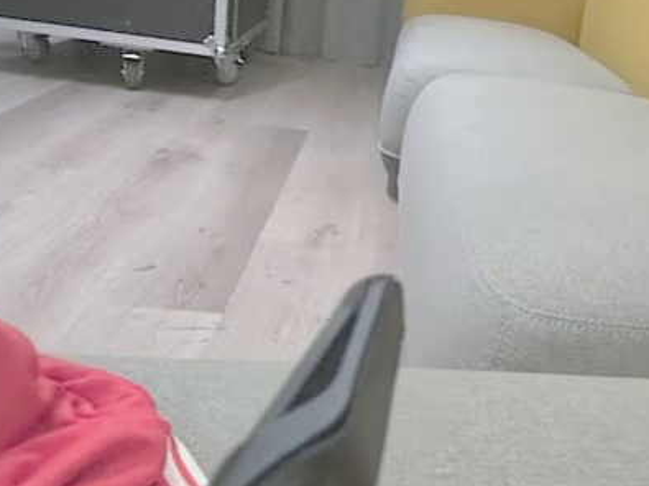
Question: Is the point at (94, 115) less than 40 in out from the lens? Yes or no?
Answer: no

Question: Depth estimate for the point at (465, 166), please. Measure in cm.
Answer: 94.1 cm

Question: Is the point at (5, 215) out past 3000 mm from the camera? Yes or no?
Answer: no

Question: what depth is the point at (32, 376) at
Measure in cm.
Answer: 32.6 cm

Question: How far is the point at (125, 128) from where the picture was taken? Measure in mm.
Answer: 2223 mm

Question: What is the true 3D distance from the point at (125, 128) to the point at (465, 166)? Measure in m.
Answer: 1.446 m

